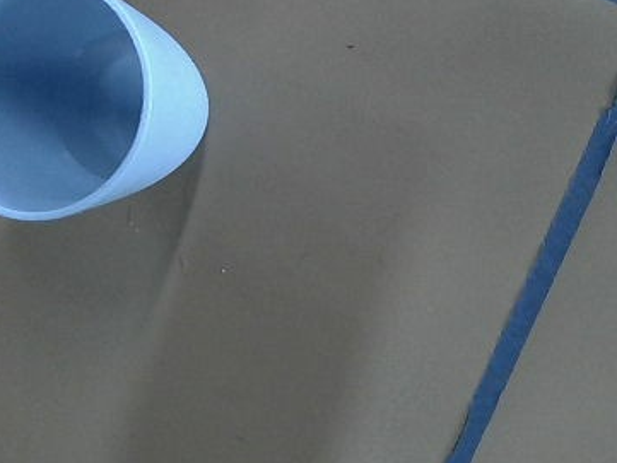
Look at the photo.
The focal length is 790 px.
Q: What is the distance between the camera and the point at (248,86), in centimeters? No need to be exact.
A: The camera is 34 centimeters from the point at (248,86).
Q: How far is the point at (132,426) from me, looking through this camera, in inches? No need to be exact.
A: The camera is 14 inches from the point at (132,426).
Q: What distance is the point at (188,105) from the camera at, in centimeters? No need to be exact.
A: The depth is 29 centimeters.
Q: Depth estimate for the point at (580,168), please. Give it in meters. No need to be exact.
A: Depth: 0.32 meters.
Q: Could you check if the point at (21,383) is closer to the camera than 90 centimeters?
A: yes
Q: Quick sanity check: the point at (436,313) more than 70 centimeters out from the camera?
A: no
